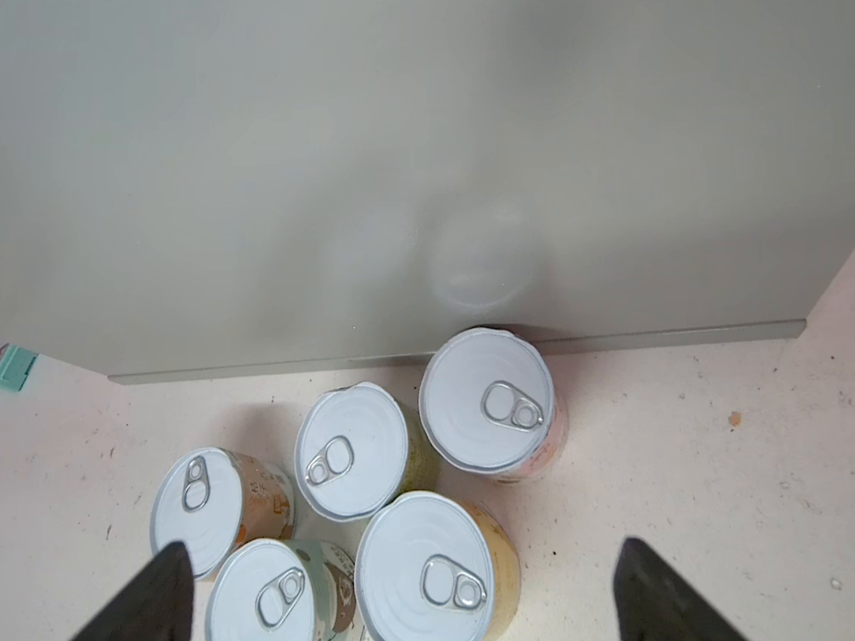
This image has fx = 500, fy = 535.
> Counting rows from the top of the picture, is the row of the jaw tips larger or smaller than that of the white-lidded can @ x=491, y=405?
larger
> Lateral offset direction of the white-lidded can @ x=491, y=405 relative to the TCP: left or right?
right
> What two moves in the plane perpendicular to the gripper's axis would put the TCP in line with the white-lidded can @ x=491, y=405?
0.055 m right / 0.091 m down
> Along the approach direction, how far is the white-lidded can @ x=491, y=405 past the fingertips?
0.152 m
